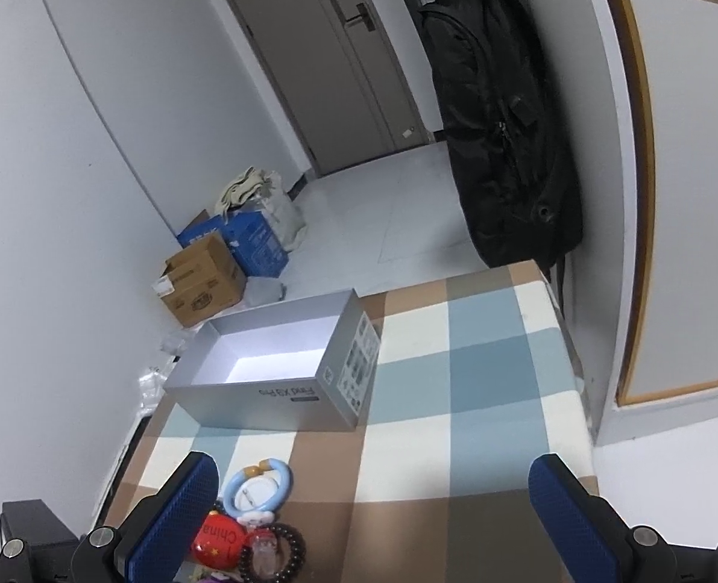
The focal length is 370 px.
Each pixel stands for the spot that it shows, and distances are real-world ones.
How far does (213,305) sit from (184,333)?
0.460ft

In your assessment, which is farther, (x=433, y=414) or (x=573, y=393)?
(x=433, y=414)

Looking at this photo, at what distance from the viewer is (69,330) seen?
876 mm

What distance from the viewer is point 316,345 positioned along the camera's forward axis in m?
0.353

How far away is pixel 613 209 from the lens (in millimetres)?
318

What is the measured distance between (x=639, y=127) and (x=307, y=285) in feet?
4.111

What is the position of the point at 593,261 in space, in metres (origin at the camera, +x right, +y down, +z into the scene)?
(0.321, -0.052, 0.441)

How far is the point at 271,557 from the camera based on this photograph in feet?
0.635

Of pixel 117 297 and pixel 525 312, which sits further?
pixel 117 297

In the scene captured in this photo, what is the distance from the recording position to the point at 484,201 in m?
0.473

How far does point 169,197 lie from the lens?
4.593ft

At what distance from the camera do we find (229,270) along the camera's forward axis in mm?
1237

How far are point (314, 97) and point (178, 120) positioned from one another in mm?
1088

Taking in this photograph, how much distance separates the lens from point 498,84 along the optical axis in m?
0.353

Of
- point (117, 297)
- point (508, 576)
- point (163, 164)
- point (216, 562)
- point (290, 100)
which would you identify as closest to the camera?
point (508, 576)

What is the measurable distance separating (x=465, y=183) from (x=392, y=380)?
316 millimetres

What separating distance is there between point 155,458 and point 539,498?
1.248ft

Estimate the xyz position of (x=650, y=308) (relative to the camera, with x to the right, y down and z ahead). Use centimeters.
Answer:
(34.1, 0.5, 33.9)

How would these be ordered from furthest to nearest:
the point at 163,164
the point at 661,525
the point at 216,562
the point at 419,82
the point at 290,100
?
the point at 290,100
the point at 419,82
the point at 163,164
the point at 661,525
the point at 216,562

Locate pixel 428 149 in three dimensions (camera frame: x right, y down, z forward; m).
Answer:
(0.435, -0.935, 2.272)

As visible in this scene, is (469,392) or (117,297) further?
(117,297)

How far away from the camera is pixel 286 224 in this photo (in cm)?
170.3

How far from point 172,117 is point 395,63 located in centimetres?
139.8
